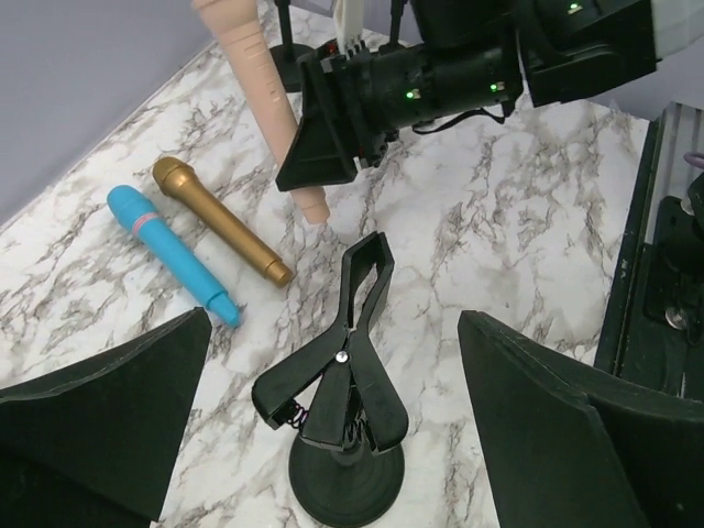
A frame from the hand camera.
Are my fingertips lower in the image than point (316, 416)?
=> No.
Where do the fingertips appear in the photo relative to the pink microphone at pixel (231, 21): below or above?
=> In the photo, the fingertips are below the pink microphone at pixel (231, 21).
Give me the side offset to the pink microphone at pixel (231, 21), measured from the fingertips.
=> Approximately 8.5 cm to the left.
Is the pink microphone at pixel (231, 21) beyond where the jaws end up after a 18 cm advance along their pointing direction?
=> Yes
